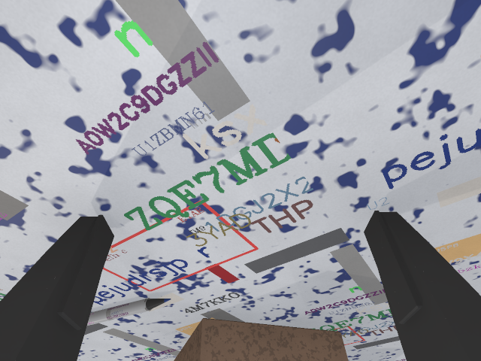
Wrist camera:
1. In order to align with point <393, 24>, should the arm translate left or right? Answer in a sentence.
The side of the gripper that point <393, 24> is on is the right.
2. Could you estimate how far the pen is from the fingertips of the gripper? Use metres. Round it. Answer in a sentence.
The distance separating the pen from the fingertips is 0.10 m.
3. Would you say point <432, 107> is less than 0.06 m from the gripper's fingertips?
No
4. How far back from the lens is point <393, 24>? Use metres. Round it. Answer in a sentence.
From where the picture was taken, point <393, 24> is about 0.07 m away.
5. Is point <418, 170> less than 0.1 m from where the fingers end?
Yes
